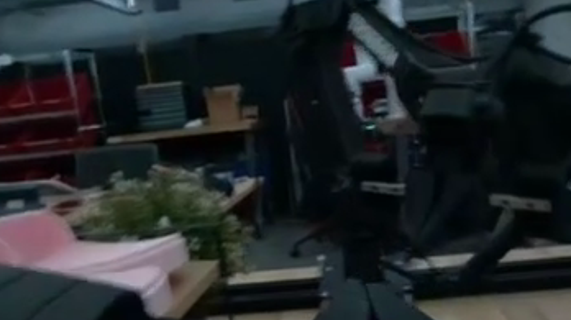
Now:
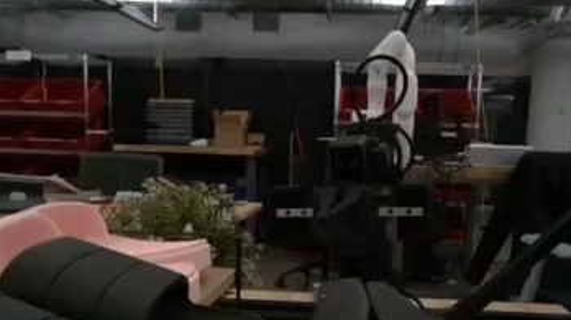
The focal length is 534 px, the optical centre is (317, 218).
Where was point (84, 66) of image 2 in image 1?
[66, 62]
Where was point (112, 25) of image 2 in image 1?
[89, 16]
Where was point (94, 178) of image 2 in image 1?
[91, 174]
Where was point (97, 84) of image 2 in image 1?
[83, 79]
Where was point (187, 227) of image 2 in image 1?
[163, 220]
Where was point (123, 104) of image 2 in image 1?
[113, 95]
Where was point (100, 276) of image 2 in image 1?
[18, 310]
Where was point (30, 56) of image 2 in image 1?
[10, 60]
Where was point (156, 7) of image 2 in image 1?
out of view
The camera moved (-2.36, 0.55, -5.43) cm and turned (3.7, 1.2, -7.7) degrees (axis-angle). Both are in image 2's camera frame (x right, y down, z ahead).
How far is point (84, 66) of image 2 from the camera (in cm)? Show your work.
Match in image 1: (66, 62)
Lens distortion: small
With the camera's turn undone = (66, 62) rotated by (-3.7, -1.2, 7.7) degrees = (78, 65)
Parallax in x = 78 - 84 = -6 px, too small to triangulate
Depth by eye ≈ 489.9 cm
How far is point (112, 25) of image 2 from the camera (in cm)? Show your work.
Match in image 1: (89, 16)
Lens distortion: small
With the camera's turn undone = (89, 16) rotated by (-3.7, -1.2, 7.7) degrees = (108, 24)
Parallax in x = 108 - 112 = -4 px, too small to triangulate
Depth by eye ≈ 491.0 cm
